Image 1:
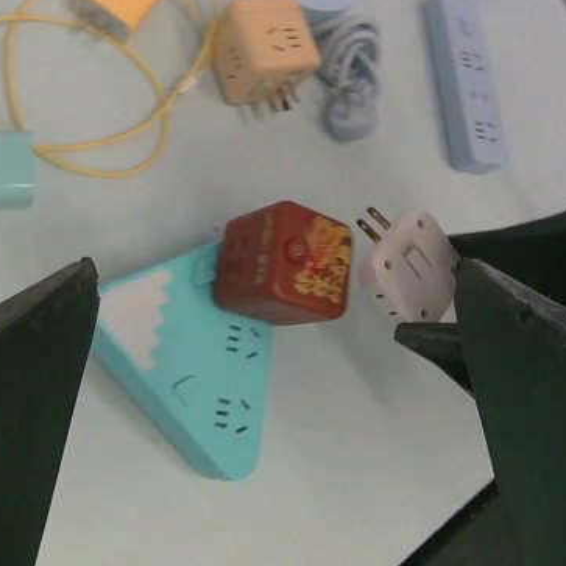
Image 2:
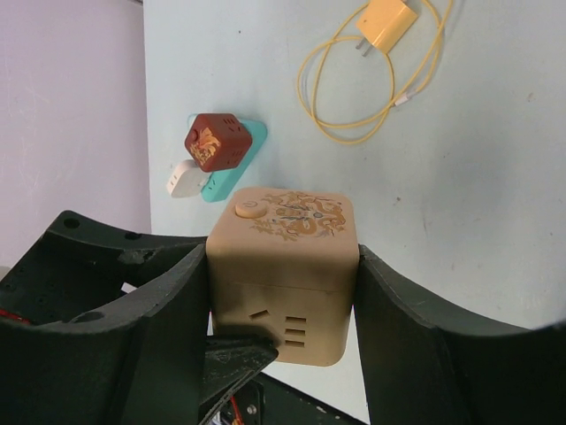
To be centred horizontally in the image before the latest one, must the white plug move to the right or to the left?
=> Left
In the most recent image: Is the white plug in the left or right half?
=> Left
